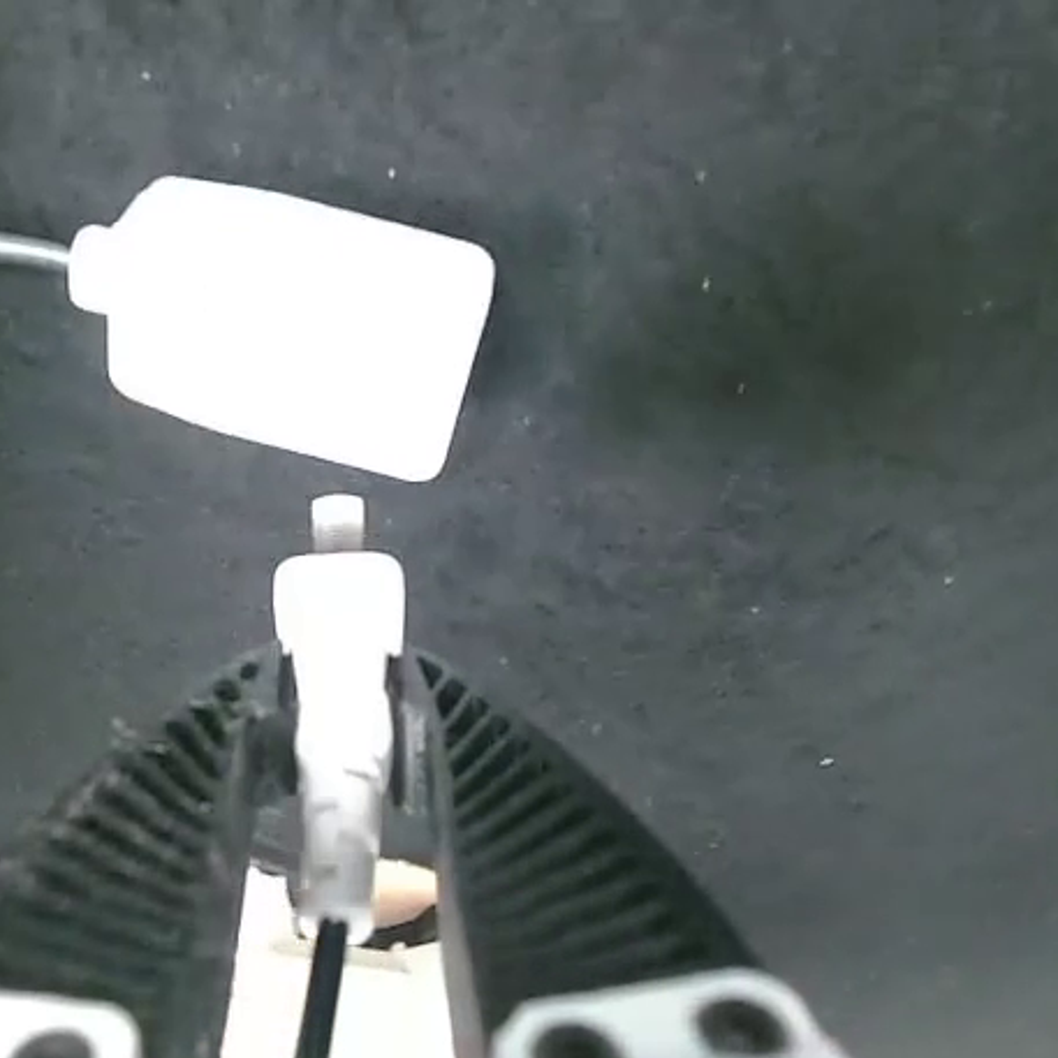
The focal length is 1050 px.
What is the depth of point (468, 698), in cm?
11.9
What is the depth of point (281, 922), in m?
0.240
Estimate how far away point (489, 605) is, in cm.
18.9
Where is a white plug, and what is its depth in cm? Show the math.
Pixel: (281, 322)
Edges: (69, 267), (471, 369)
Apparent size = sqrt((471 - 69)^2 + (369 - 267)^2) = 415 px
Real size: about 5.7 cm
Distance from the camera = focal length * real size / apparent size = 1050 * 5.7 / 415 = 14.4 cm
